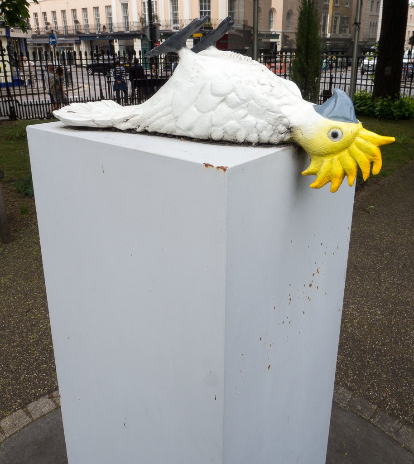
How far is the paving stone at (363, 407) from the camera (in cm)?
255.5
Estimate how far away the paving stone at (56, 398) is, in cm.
261.7
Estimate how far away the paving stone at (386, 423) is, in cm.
243.4
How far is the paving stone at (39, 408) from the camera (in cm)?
253.3
